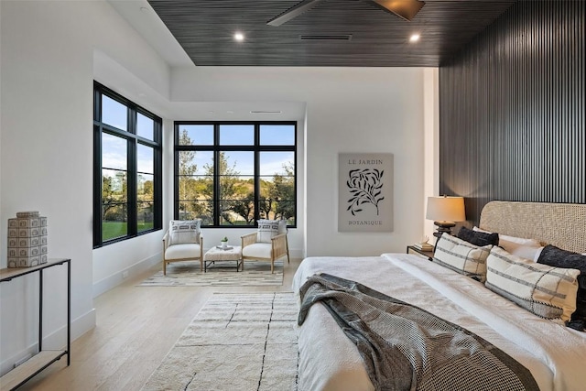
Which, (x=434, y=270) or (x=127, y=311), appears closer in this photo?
(x=434, y=270)

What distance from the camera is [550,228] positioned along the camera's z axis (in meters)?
2.59

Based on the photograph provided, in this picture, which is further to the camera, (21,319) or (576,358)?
(21,319)

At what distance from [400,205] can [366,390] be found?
4459mm

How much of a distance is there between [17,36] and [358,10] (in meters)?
2.89

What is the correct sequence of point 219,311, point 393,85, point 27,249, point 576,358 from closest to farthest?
1. point 576,358
2. point 27,249
3. point 219,311
4. point 393,85

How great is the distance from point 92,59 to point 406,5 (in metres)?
3.09

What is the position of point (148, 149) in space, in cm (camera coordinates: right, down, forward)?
(-272, -86, 605)

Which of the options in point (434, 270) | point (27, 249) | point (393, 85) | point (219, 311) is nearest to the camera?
point (27, 249)

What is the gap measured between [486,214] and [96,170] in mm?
4874

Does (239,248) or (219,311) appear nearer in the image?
(219,311)

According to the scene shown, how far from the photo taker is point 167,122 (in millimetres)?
6664

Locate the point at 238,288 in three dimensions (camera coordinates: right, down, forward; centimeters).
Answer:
(-76, 130, 448)

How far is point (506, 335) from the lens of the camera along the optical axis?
1655 mm

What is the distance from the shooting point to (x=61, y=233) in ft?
9.44

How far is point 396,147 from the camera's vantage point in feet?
18.1

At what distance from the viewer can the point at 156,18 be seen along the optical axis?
13.4ft

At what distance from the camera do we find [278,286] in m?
4.62

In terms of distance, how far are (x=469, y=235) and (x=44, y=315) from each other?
12.6 ft

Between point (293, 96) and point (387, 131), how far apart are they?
1.73 m

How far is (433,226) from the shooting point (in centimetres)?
516

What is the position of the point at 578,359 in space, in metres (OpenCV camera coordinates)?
(1.30, 0.75, 1.46)

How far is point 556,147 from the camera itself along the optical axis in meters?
2.66
